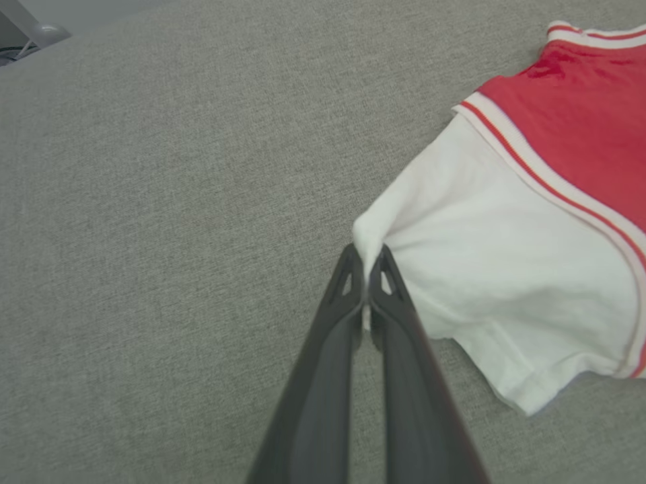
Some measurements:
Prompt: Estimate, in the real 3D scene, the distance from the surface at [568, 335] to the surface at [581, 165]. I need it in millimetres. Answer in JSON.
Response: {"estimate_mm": 83}

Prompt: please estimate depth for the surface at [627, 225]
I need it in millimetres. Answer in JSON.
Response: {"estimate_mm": 130}

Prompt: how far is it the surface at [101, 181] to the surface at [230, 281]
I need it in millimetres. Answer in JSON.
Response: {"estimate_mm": 103}

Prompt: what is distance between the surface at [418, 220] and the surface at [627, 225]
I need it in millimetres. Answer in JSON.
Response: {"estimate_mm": 94}

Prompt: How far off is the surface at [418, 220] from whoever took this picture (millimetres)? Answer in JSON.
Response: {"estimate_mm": 137}

